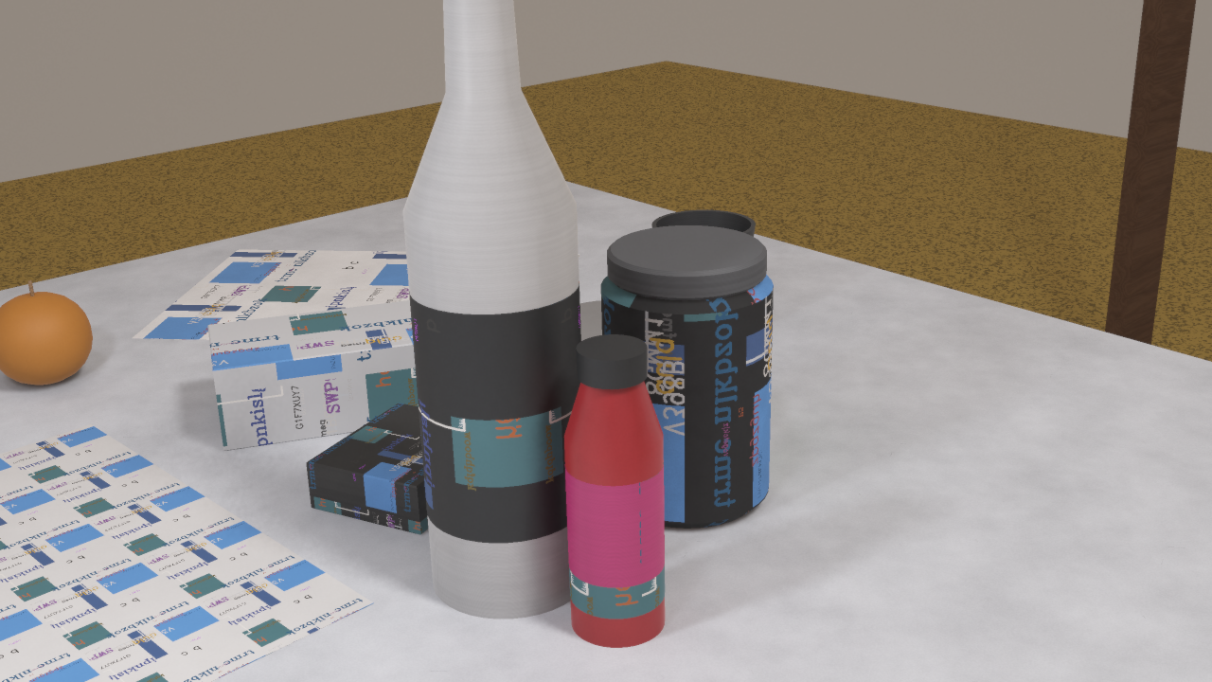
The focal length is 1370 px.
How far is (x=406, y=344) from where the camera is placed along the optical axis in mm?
816

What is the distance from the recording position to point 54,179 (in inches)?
198.72

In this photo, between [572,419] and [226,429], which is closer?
[572,419]

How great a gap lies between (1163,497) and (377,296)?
0.588m

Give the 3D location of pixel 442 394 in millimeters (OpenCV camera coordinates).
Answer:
(-71, 23, 598)

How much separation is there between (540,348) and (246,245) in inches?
26.29

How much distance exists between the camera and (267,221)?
14.643ft

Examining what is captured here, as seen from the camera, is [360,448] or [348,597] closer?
[348,597]

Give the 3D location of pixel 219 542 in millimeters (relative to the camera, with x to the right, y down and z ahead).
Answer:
(-199, 104, 704)

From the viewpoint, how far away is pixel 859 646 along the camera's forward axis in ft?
1.983

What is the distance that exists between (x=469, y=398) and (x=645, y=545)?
0.099 m

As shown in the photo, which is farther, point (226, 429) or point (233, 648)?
point (226, 429)

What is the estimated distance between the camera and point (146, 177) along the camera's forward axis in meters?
5.041

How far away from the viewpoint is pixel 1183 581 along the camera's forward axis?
25.51 inches

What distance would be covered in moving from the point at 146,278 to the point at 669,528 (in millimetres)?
592

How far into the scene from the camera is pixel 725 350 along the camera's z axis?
0.667 metres

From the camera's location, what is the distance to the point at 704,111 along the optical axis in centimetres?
588.7
